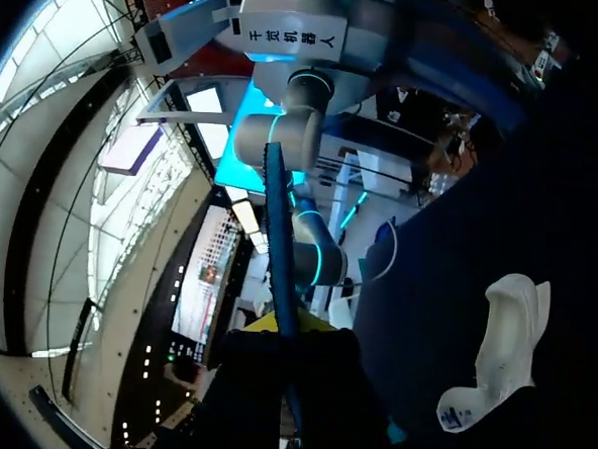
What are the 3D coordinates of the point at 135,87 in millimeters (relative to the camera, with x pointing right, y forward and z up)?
(-2981, 2445, 2551)

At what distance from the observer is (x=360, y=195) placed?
3.379 metres

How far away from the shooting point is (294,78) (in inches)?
18.87

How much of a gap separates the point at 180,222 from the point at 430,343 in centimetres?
627.2

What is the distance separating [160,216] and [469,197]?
19.712 feet

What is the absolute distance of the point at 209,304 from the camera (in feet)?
19.301

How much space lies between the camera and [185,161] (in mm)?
5101

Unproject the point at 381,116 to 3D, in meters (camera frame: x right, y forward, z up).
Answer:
(0.779, 1.724, 1.010)

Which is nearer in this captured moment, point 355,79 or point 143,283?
point 355,79

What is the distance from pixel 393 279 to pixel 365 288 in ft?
0.948

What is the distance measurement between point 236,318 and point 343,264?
7.040 metres

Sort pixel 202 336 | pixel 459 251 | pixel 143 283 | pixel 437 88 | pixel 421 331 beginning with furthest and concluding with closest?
pixel 202 336, pixel 143 283, pixel 437 88, pixel 421 331, pixel 459 251

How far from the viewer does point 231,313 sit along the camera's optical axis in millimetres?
6464

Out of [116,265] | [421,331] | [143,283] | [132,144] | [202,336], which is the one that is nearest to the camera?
[421,331]

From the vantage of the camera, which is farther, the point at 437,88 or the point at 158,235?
the point at 158,235

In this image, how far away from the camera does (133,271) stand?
4077mm

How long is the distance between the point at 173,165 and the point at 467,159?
588.6 cm

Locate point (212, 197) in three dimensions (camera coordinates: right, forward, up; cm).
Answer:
(-276.0, 642.6, 86.3)

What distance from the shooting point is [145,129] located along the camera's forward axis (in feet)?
5.684

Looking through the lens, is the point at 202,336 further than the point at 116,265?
Yes

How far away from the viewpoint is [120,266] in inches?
145.00

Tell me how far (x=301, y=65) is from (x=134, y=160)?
197.1 cm

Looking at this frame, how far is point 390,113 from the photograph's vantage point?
170.8 centimetres
